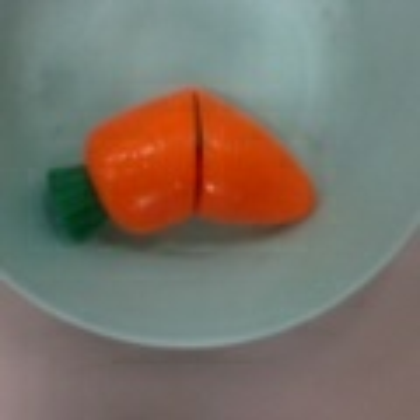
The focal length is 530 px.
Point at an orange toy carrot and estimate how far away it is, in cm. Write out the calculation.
Location: (138, 173)
Opposite edges: (56, 168), (195, 161)
Size in the image = sqrt((195 - 56)**2 + (168 - 161)**2) = 139 px
Physical size ~ 3.9 cm
Depth = focal length * physical size / size in the image = 530 * 3.9 / 139 = 14.9 cm
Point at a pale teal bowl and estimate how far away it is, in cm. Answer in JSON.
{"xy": [337, 82], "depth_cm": 16.0}
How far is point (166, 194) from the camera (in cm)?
13.7
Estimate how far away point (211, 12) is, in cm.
15.8
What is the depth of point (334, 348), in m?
0.20
